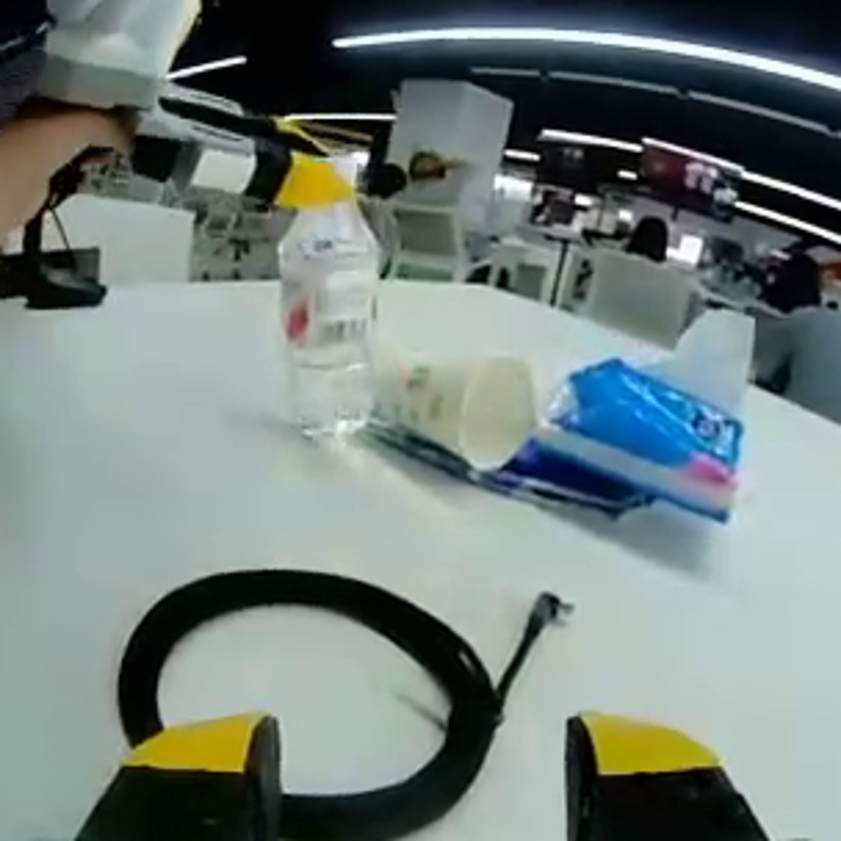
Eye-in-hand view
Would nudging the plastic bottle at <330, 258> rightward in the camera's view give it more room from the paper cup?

no

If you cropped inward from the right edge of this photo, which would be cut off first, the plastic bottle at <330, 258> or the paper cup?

the paper cup

